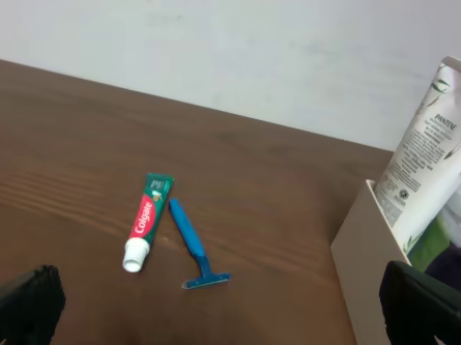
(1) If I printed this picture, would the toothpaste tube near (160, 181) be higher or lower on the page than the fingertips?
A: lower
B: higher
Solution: B
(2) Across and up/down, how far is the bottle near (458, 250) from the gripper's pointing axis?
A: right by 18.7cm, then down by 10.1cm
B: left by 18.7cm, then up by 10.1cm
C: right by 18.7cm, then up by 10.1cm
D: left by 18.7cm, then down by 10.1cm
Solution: A
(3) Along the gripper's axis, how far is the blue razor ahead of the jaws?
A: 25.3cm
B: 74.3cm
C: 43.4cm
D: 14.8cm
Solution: D
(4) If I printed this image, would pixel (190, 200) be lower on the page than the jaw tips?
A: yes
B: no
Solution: B
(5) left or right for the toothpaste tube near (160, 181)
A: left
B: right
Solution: A
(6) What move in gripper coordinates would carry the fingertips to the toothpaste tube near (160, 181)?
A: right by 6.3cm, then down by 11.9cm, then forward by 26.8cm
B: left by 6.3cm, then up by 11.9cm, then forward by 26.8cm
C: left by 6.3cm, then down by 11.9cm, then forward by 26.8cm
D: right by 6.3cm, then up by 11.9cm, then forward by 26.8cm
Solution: C
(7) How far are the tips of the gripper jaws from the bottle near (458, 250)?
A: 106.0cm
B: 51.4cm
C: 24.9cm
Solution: C
